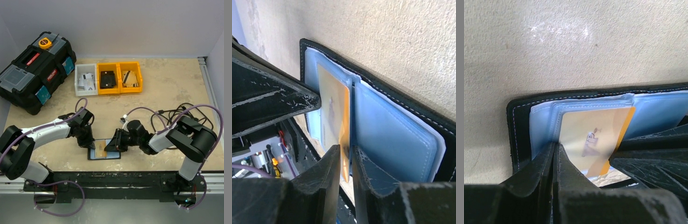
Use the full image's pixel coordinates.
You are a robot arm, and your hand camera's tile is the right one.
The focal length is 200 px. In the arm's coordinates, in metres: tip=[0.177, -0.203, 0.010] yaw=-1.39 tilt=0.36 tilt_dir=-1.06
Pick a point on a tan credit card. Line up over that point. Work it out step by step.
Tan credit card: at (593, 130)
Going straight down, the gripper lands at: (551, 139)
Offset right in the picture ~ 0.030 m
Offset up in the picture ~ 0.009 m
Picture right, in the arm's axes = (cos(yaw), sin(yaw)) = (cos(-1.39), sin(-1.39)) = (0.180, -0.984)
Picture up, in the arm's axes = (-sin(yaw), cos(yaw)) = (0.984, 0.180)
Move = offset right * picture right + offset up * picture up = 0.030 * (0.180, -0.984) + 0.009 * (0.984, 0.180) = (0.014, -0.028) m
Target = tip + move = (0.177, -0.203) + (0.014, -0.028) = (0.191, -0.231) m
Length of the move = sqrt(0.014**2 + (-0.028)**2) = 0.031 m
Already lined up (within 0.02 m)? 0.031 >= 0.02, so no
